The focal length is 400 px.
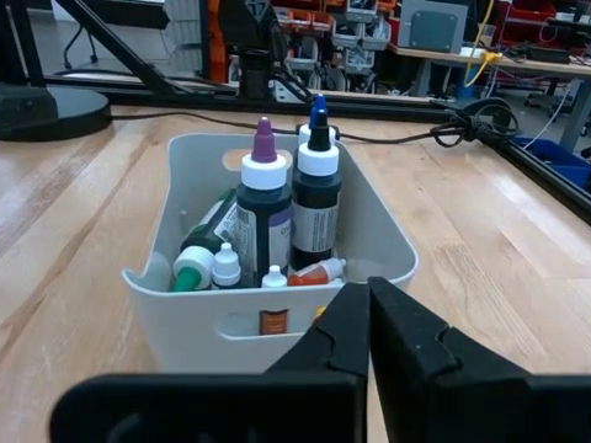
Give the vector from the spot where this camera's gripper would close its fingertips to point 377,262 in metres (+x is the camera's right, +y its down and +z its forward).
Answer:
(0.032, 0.007, 0.140)

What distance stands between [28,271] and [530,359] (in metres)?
0.348

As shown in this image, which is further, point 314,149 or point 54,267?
point 54,267

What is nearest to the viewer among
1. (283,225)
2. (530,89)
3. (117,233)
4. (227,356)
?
(227,356)

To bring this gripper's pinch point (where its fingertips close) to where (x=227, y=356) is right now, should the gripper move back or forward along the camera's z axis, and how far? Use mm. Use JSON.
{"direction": "forward", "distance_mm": 85}

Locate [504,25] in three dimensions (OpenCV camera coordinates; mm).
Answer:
(1786, -1681, 3281)

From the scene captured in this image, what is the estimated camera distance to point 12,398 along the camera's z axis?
0.215 m

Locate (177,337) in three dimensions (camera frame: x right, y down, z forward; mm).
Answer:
(-52, 52, 184)

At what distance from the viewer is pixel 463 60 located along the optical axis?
6.549ft

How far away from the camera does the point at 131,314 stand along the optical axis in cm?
26.7

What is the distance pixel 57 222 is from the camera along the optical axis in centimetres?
35.4

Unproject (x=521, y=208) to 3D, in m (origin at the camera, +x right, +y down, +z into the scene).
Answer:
(0.251, -0.014, 0.425)

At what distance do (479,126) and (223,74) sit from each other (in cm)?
197.1

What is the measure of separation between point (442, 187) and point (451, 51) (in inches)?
74.20

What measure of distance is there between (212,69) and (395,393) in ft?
8.094

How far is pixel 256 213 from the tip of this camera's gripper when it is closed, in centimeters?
14.6

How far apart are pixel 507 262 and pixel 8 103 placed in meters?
0.375

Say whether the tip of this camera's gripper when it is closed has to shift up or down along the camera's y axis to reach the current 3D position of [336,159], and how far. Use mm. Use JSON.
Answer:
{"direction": "up", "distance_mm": 60}

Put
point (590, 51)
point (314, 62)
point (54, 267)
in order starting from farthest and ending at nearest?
point (590, 51), point (314, 62), point (54, 267)

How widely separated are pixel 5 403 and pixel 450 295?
0.913ft

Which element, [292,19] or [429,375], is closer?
[429,375]

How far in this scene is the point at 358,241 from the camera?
280 millimetres

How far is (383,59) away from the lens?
7.113 ft

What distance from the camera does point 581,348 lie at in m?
0.255

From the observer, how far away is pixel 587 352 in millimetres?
253

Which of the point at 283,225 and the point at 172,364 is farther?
the point at 283,225

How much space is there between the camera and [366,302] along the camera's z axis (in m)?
0.087
